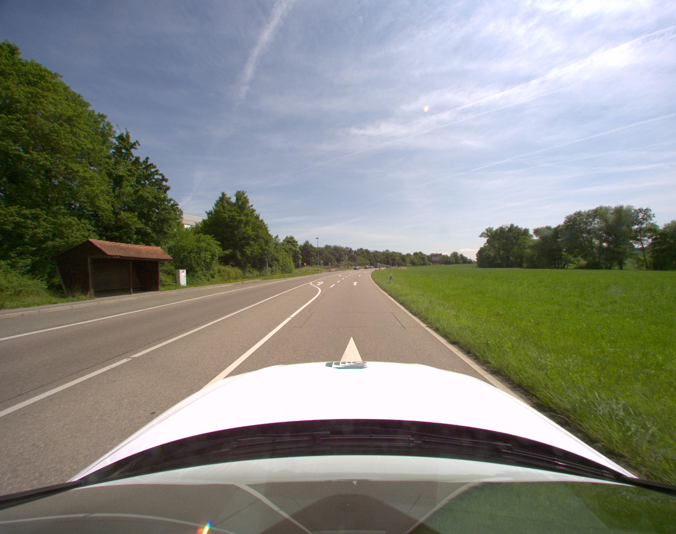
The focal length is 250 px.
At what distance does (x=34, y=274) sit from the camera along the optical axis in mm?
12711

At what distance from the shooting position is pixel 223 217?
1292 inches

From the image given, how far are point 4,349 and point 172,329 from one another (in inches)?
103

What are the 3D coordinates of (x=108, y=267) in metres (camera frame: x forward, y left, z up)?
(16.23, 15.02, -0.13)

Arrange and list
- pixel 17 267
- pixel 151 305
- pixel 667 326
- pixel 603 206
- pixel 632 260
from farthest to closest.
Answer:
1. pixel 603 206
2. pixel 632 260
3. pixel 17 267
4. pixel 151 305
5. pixel 667 326

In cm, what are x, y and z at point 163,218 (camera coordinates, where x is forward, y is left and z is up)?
(2095, 1483, 388)

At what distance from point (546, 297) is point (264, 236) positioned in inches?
1460

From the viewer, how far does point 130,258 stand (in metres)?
14.8

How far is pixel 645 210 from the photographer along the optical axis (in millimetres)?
63171

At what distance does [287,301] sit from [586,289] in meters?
14.2

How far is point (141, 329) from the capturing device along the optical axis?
21.0 feet

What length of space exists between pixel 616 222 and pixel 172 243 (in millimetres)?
103755

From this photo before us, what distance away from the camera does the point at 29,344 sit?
5.18m

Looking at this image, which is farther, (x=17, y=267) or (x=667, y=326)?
(x=17, y=267)

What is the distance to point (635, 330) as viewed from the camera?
5400 millimetres

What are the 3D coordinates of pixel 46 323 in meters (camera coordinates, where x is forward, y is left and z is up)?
(7.36, 8.63, -1.66)

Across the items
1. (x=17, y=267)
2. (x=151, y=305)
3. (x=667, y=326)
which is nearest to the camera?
(x=667, y=326)

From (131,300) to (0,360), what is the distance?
9603 mm

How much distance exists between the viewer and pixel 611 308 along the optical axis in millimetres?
7351

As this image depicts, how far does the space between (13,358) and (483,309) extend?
10.8 meters

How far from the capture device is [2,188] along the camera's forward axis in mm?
12357

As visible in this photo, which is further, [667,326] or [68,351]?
[667,326]

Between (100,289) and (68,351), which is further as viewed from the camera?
(100,289)
